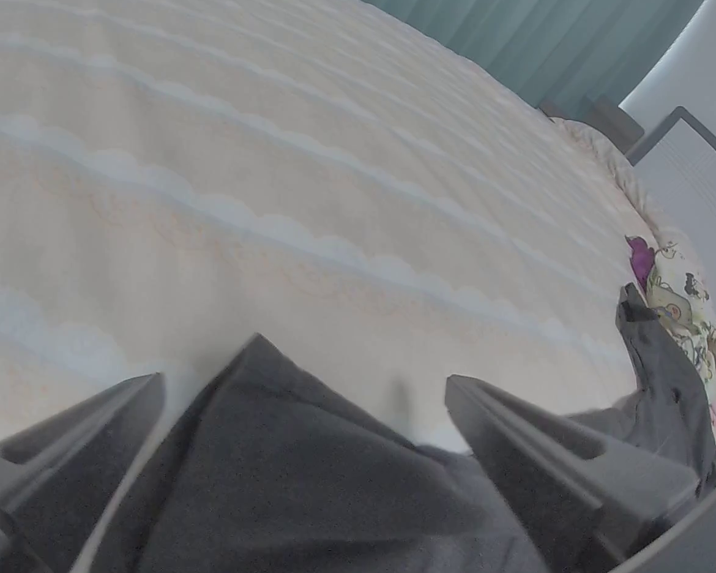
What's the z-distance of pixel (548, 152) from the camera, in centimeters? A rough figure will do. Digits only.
57
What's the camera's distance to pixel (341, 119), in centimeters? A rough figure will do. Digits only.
22
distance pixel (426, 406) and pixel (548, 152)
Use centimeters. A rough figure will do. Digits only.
65
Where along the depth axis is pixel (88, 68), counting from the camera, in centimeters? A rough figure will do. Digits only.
12
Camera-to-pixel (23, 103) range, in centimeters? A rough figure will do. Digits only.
9
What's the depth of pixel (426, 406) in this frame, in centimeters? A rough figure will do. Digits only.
13
